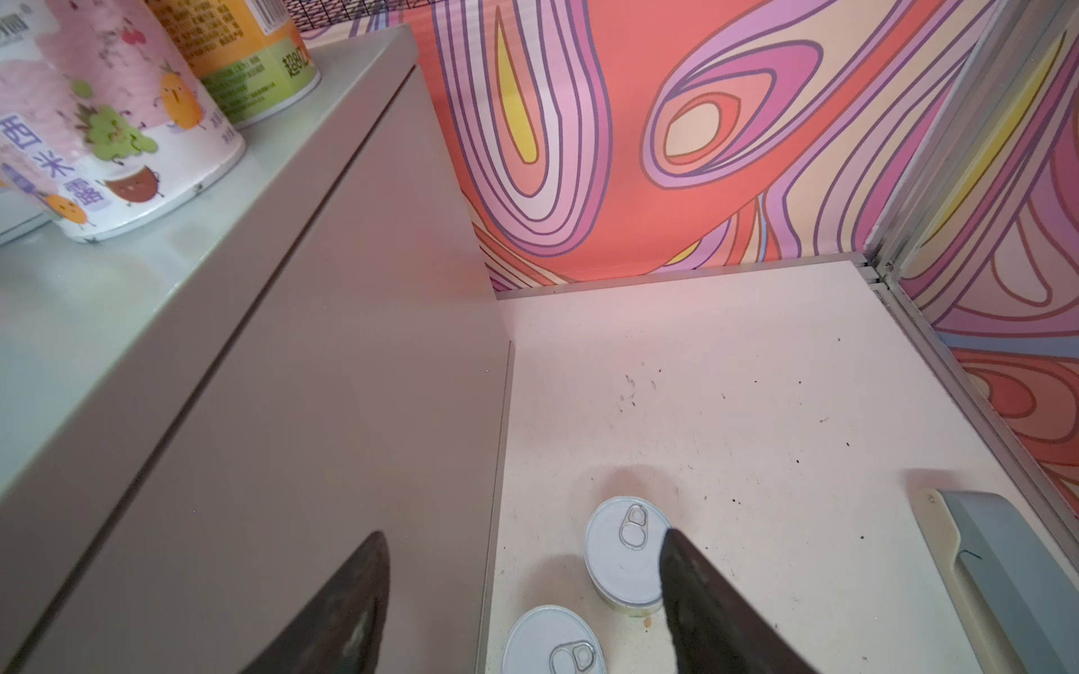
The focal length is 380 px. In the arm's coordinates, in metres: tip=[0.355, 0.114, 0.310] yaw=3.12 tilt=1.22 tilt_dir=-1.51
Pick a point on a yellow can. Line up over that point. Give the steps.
Yellow can: pixel (237, 40)
Spot straight below the gripper: (586, 650)
Error right in the image ~ -0.111 m
Error up in the image ~ 0.185 m
Image right, in the arm's axes = (cos(yaw), sin(yaw)) = (cos(3.12), sin(3.12)) = (-1.000, 0.022)
Image up, in the arm's axes = (-sin(yaw), cos(yaw)) = (-0.022, -1.000)
Move = error right * image right + error up * image up = -0.111 * (-1.000, 0.022) + 0.185 * (-0.022, -1.000) = (0.107, -0.187) m
New position = tip + move = (0.355, 0.114) + (0.107, -0.187) = (0.462, -0.073) m
Distance to move = sqrt(0.107**2 + (-0.187)**2) = 0.215 m
Lined up already (within 0.02 m)? 0.215 >= 0.02, so no
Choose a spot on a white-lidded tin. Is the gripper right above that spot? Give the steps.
White-lidded tin: pixel (627, 527)
Spot straight below the gripper: (586, 650)
Error right in the image ~ 0.042 m
Error up in the image ~ 0.073 m
Image right, in the arm's axes = (cos(yaw), sin(yaw)) = (cos(3.12), sin(3.12)) = (-1.000, 0.022)
Image up, in the arm's axes = (-sin(yaw), cos(yaw)) = (-0.022, -1.000)
Move = error right * image right + error up * image up = 0.042 * (-1.000, 0.022) + 0.073 * (-0.022, -1.000) = (-0.044, -0.072) m
New position = tip + move = (0.355, 0.114) + (-0.044, -0.072) = (0.311, 0.042) m
Distance to move = sqrt((-0.044)**2 + (-0.072)**2) = 0.084 m
Lined up (within 0.02 m)? 0.084 >= 0.02, so no
